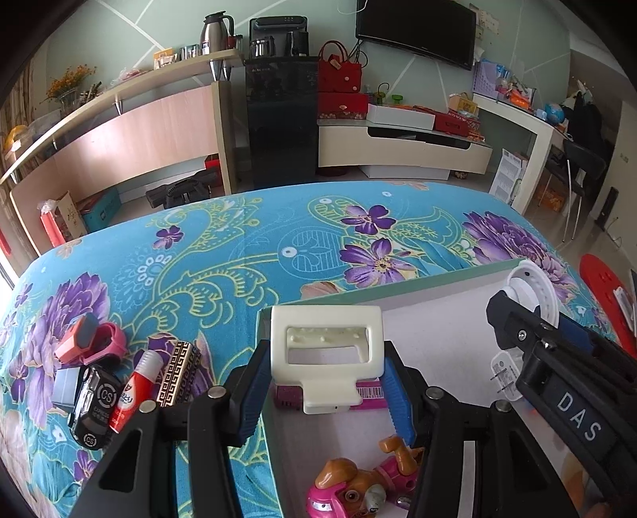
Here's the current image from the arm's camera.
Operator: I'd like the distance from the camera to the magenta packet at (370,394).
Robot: 0.140 meters.
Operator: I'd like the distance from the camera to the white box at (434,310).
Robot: 0.198 meters.
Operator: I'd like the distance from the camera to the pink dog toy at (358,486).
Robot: 0.086 meters.
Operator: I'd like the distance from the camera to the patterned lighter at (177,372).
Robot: 0.140 meters.
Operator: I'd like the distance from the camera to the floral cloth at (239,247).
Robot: 0.244 meters.
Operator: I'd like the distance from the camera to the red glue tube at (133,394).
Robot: 0.122 meters.
